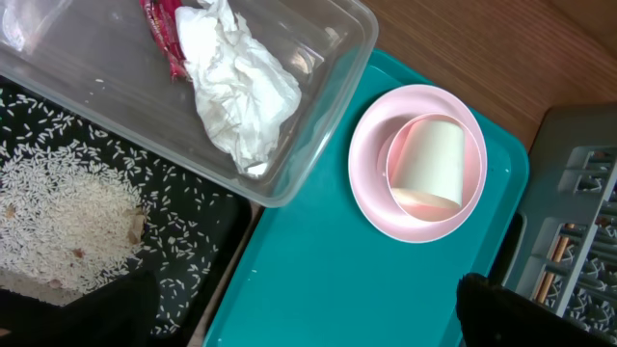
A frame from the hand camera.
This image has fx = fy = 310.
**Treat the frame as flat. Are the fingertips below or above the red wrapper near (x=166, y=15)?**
below

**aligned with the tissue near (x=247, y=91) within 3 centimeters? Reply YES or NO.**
NO

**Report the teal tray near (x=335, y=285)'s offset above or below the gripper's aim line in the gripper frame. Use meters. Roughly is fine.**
down: 0.21 meters

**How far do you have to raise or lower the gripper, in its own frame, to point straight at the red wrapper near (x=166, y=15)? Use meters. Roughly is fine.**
up: 0.08 meters

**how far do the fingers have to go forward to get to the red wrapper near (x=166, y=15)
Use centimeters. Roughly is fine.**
23 centimeters

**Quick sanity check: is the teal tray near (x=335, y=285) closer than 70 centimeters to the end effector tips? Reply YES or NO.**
YES

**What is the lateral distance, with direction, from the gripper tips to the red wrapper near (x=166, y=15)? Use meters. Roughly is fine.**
left: 0.13 meters

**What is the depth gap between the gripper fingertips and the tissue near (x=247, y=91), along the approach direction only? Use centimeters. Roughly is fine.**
23 centimeters

